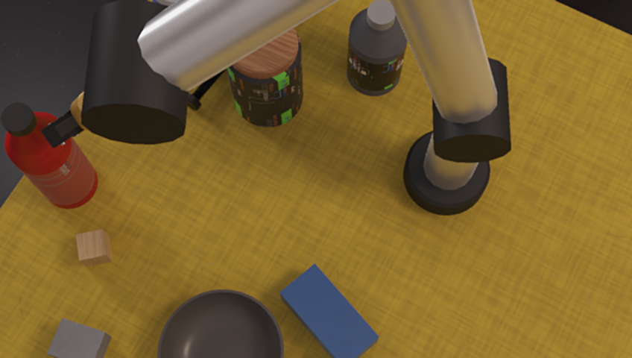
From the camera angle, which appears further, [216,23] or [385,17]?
[385,17]

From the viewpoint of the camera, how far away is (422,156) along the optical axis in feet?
3.138

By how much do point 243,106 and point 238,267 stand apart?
0.181m

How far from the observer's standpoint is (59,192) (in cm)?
92.1

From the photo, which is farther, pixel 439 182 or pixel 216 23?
pixel 439 182

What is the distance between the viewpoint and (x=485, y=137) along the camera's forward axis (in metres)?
0.771

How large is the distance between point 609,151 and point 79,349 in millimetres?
633

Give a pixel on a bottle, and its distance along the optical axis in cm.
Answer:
[375, 50], 92.5 cm

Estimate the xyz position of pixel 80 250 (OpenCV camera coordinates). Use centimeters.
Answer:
(-25.5, 7.8, 92.6)

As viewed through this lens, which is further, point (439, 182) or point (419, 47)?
point (439, 182)

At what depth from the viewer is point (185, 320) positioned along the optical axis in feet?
2.992

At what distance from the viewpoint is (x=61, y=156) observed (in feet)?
2.821

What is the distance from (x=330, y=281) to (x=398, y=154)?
181 mm

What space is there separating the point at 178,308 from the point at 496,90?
39.5cm

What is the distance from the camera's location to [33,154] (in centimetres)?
83.8

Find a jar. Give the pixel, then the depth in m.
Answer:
(269, 82), 0.894 m

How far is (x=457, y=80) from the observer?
69.3 cm

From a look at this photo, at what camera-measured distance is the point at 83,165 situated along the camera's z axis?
923 millimetres

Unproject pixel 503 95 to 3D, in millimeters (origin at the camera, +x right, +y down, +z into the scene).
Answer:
(173, -78, 791)
